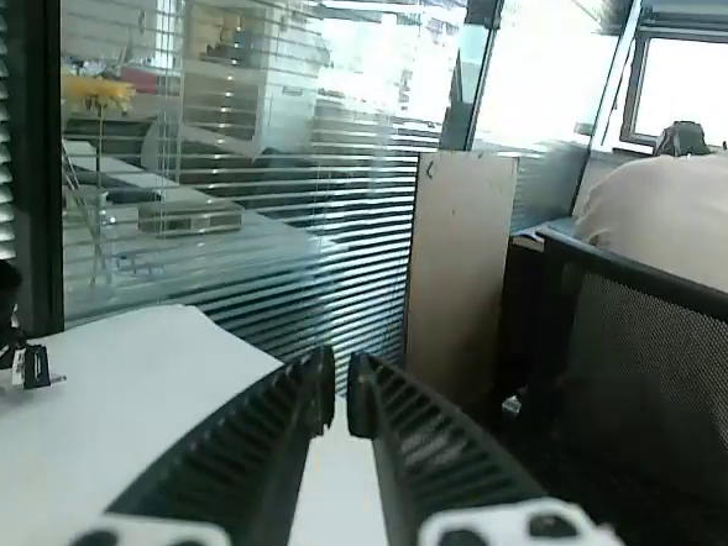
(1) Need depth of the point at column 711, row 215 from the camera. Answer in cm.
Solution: 63.9 centimeters.
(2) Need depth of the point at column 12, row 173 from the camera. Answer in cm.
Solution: 62.5 centimeters.
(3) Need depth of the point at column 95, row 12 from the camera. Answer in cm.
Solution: 64.8 centimeters.
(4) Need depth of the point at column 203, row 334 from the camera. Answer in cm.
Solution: 72.7 centimeters.
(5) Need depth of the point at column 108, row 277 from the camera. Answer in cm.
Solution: 76.4 centimeters.
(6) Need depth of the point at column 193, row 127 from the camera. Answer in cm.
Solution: 78.6 centimeters.
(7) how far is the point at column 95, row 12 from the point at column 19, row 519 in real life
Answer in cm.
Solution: 53.6 centimeters.
